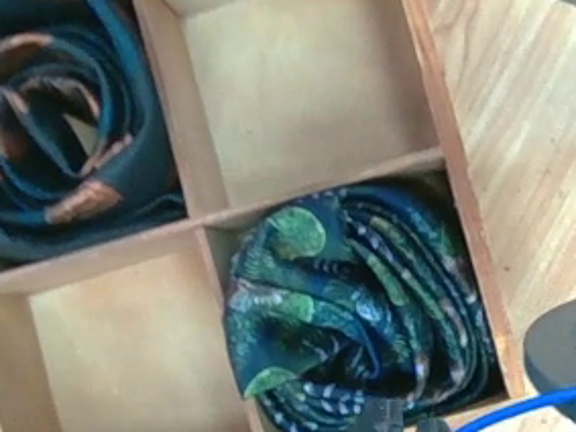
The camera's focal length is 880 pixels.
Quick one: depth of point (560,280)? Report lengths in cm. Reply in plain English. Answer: Looking through the camera, point (560,280) is about 31.8 centimetres away.
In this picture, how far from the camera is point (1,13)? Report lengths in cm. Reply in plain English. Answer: From the viewpoint of this photo, point (1,13) is 29.3 centimetres away.
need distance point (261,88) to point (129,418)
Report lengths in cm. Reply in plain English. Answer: The straight-line distance between point (261,88) and point (129,418) is 13.4 centimetres.
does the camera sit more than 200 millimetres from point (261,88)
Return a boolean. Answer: true
